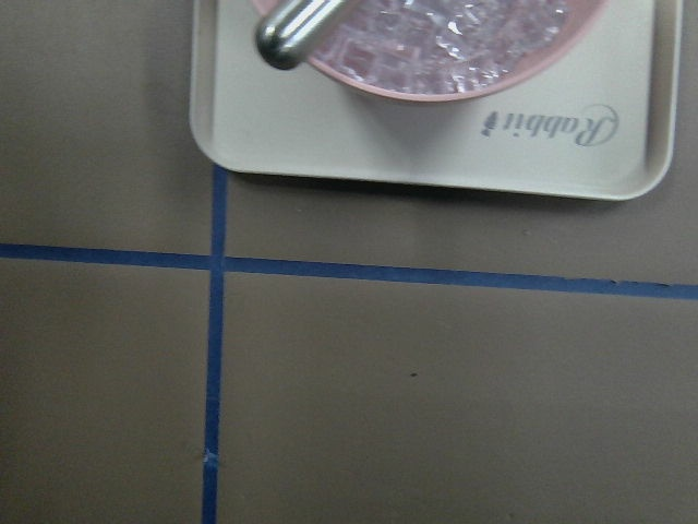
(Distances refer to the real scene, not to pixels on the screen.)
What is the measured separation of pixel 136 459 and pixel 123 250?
14.6 centimetres

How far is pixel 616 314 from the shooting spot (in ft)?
1.11

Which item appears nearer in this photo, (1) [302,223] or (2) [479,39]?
(2) [479,39]

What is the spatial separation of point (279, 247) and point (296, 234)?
1.4 cm

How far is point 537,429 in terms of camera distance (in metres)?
0.34

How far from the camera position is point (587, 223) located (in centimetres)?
33.8

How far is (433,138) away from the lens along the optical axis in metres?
0.34

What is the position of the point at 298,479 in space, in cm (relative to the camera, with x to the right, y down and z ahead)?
(-3.5, 14.8, 35.0)

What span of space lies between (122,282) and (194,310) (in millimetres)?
54

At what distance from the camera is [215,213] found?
34.6 cm

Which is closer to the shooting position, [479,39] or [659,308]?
[479,39]

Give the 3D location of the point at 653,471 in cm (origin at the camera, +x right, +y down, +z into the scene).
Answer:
(20.6, 14.0, 34.2)

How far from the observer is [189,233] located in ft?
1.14

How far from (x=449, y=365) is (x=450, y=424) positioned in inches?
1.59

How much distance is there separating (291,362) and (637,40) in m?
0.31

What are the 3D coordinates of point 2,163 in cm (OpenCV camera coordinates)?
(-24.0, -7.0, 34.9)

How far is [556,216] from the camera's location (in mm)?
339

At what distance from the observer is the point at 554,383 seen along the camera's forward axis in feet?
1.12

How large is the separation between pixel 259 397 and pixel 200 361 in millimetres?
48

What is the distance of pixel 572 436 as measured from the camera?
1.127ft
